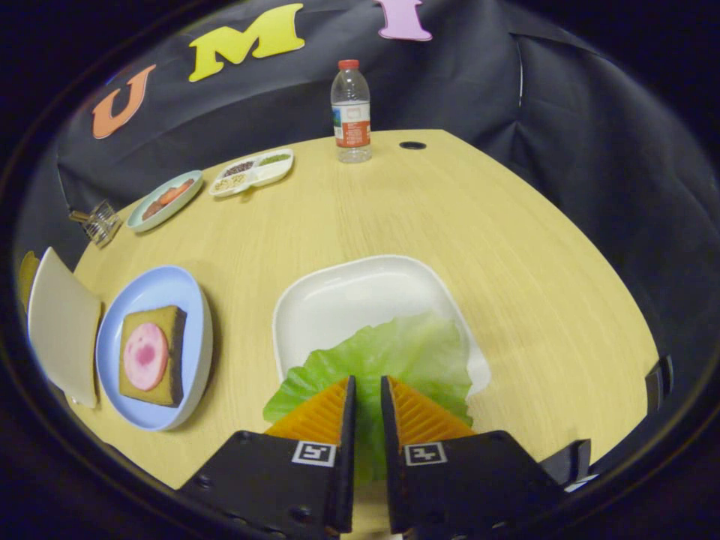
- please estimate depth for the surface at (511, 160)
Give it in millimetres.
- 670 millimetres
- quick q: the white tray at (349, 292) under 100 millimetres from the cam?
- no
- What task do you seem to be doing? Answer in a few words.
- Handling lettuce on a plate, perhaps making a sandwich.
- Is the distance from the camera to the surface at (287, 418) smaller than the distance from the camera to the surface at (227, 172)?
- yes
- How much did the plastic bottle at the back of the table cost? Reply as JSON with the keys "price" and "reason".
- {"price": null, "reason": "The price can't be told from the photo."}
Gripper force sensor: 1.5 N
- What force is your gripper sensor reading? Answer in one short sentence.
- My gripper force sensor reads 1.5 N.
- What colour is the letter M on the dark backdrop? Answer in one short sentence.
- The letter M is yellow.
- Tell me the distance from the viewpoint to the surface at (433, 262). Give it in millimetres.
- 228 millimetres
